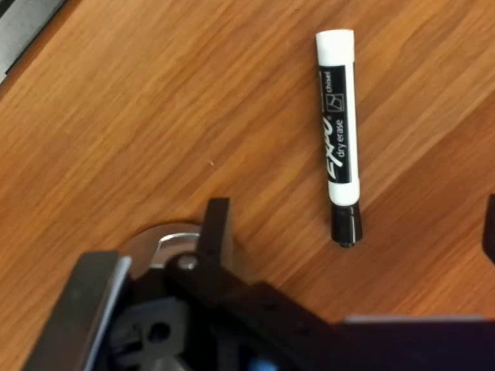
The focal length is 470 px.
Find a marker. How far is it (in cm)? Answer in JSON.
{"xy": [333, 41], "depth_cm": 23.3}
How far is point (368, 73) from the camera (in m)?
0.252
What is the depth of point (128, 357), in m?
0.102
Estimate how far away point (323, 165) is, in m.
0.269
